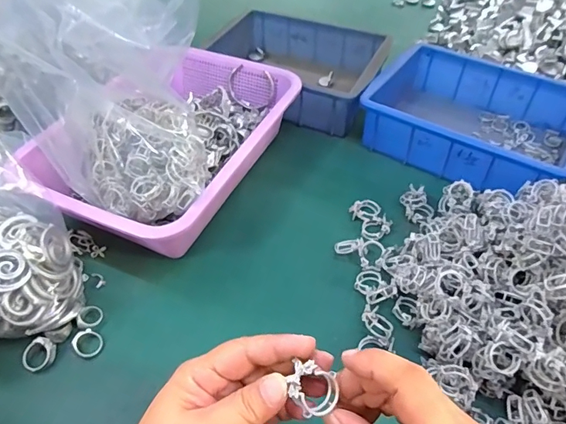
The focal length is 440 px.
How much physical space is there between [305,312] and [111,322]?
0.606ft

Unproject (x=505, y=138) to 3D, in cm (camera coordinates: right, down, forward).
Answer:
(28.7, -9.5, 56.9)

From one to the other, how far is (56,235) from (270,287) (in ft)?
0.682

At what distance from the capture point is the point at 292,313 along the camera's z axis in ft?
1.400

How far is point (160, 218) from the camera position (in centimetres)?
41.4

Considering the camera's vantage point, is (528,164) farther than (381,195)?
No

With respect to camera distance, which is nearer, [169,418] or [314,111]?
[169,418]

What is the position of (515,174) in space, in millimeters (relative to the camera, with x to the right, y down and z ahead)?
(246, -39, 466)

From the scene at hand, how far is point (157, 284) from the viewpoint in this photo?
0.435 meters

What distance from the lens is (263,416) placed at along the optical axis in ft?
0.758

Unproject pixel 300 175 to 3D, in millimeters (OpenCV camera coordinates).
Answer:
(21, -45, 544)

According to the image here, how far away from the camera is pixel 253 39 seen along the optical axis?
2.337ft

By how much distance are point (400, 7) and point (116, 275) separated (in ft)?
2.373

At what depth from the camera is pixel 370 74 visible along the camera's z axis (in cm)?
56.7

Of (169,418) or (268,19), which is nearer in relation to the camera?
(169,418)

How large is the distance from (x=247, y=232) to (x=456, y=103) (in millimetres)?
369

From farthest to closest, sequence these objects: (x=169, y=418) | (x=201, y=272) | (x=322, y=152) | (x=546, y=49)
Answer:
1. (x=546, y=49)
2. (x=322, y=152)
3. (x=201, y=272)
4. (x=169, y=418)

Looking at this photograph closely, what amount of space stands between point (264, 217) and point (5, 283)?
10.18 inches

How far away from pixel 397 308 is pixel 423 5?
26.20 inches

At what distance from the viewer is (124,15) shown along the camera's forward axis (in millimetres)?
328

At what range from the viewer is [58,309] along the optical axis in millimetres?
383

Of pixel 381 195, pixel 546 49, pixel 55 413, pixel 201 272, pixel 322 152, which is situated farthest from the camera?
pixel 546 49

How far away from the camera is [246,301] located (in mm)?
437
